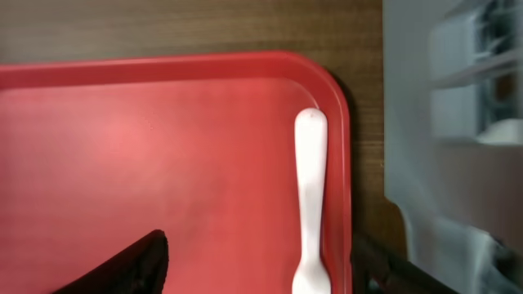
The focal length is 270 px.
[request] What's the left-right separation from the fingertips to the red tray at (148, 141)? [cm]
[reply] left: 8.4 cm
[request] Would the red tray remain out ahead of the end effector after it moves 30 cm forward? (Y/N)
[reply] N
